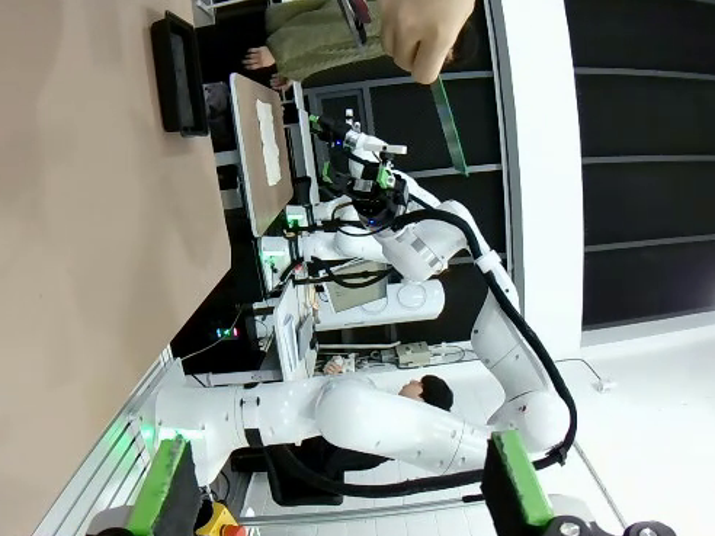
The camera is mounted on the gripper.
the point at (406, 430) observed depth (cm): 79.5
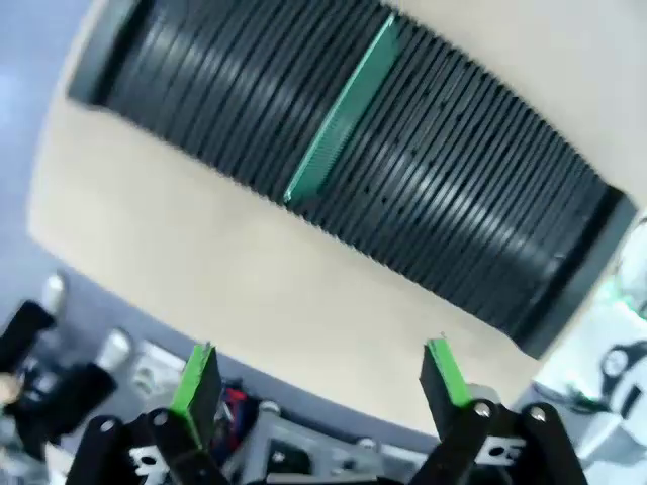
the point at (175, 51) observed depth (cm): 24.0
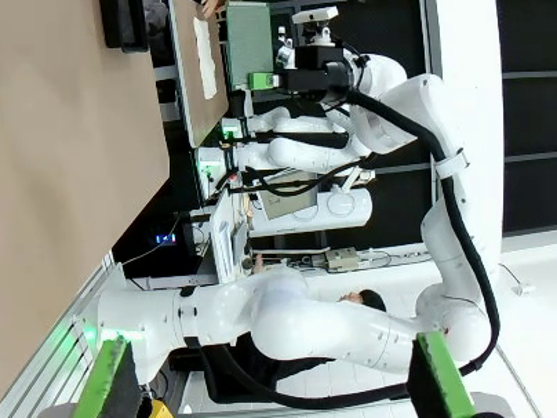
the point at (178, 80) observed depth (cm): 177.8
